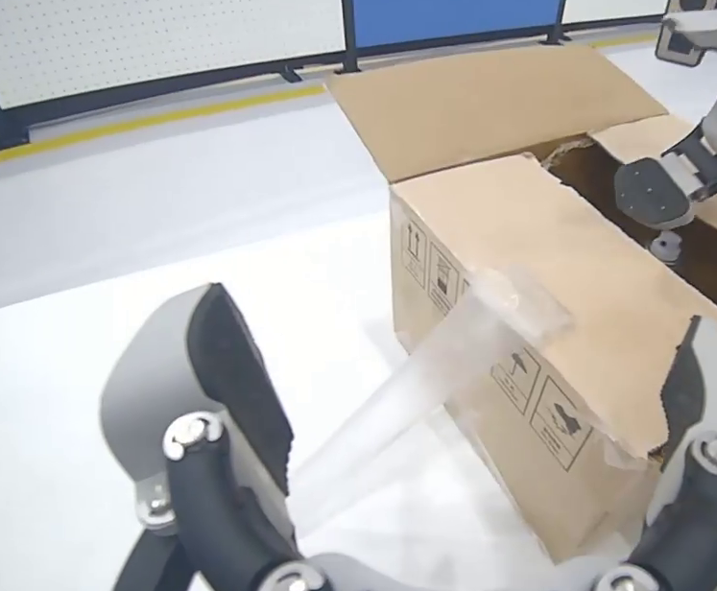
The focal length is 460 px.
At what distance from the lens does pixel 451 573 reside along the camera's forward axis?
0.941 feet

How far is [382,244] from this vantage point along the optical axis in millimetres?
523

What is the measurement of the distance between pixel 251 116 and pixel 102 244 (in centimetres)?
90.2

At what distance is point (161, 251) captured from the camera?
1517 millimetres

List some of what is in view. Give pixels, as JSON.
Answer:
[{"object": "sleeve", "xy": [429, 384]}]

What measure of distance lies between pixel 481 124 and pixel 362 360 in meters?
0.225

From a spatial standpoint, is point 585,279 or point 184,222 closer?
point 585,279

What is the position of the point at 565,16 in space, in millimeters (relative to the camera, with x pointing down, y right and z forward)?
(-1813, 1307, 2714)

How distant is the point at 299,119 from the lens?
6.887ft

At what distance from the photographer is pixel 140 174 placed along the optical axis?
1.823 meters

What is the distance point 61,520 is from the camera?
1.121 ft

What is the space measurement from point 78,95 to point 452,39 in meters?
1.835

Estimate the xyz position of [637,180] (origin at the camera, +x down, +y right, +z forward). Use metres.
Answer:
(-0.081, 0.192, 0.286)

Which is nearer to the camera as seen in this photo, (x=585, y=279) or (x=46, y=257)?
(x=585, y=279)

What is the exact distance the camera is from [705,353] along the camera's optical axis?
0.299 ft

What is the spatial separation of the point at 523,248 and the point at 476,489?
0.180m

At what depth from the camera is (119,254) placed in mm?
1521
